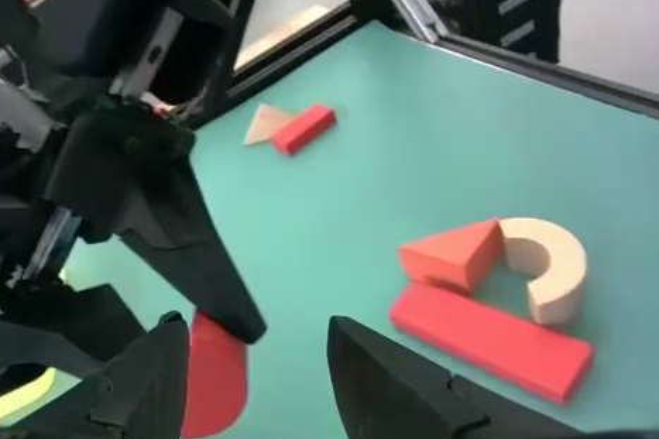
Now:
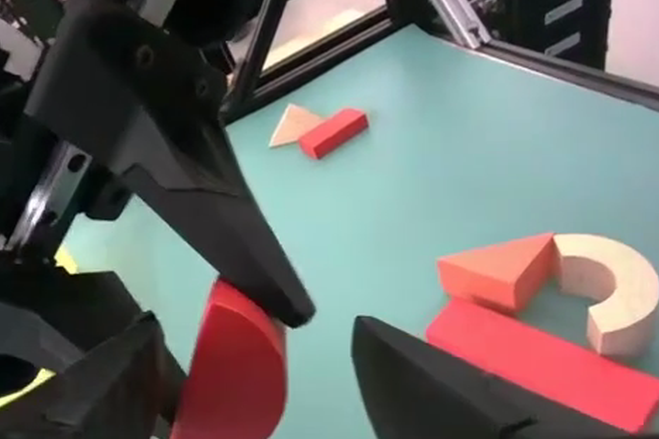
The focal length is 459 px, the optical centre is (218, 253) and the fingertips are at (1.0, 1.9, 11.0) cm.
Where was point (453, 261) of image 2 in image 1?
[413, 248]
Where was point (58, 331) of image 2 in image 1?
[76, 345]
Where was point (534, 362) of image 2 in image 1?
[482, 334]
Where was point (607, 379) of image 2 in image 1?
[544, 346]
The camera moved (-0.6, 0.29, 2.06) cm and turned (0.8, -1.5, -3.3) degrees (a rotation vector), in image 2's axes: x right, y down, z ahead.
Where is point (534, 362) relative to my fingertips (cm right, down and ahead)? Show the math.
Match in image 1: (482, 334)
Lens distortion: small
With the camera's turn undone = (482, 334) rotated by (-0.8, 1.5, 3.3) degrees = (494, 358)
Shift in x = 494 - 534 = -40 px
Pixels from centre = 494 - 218 = 276 px
Depth = (focal length · move right - pixels from centre · move ahead) / shift = (459 · (-0.6) - 276 · 2.06) / (-40) = (-275.4 - 568.56) / (-40) = -843.96 / (-40) = 21.1 cm
Right of the camera ≈ 14.7 cm
Down from the camera ≈ 5.0 cm
Offset = (right, down, depth) - fingertips = (14.7, 5.0, 21.1) - (1.0, 1.9, 11.0) = (13.7, 3.1, 10.1) cm
Between the fingers? no
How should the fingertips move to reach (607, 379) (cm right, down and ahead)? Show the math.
Match in image 1: (544, 346)
Lens distortion: small
With the camera's turn undone = (544, 346) rotated by (-0.8, 1.5, 3.3) degrees = (557, 374)
Shift in x = 557 - 607 = -50 px
Pixels from centre = 557 - 218 = 339 px
Depth = (focal length · move right - pixels from centre · move ahead) / shift = (459 · (-0.6) - 339 · 2.06) / (-50) = (-275.4 - 698.34) / (-50) = -973.74 / (-50) = 19.5 cm
Right of the camera ≈ 16.8 cm
Down from the camera ≈ 5.4 cm
Offset = (right, down, depth) - fingertips = (16.8, 5.4, 19.5) - (1.0, 1.9, 11.0) = (15.8, 3.5, 8.5) cm
Between the fingers? no
